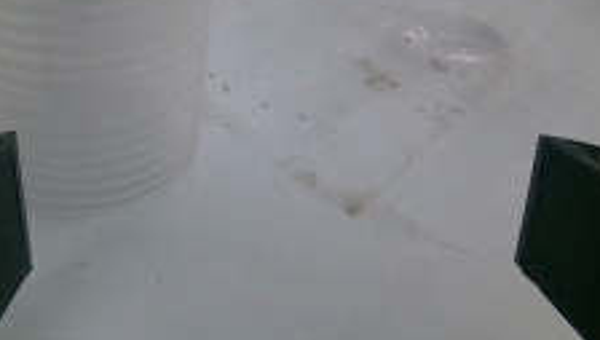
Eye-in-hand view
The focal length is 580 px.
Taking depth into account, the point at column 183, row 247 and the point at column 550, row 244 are 91 mm apart.
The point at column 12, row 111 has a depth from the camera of 136 mm.
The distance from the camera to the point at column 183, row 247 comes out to 157 mm.
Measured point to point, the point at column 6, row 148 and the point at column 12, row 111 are 52 mm apart.
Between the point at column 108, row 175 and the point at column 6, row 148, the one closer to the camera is the point at column 6, row 148.
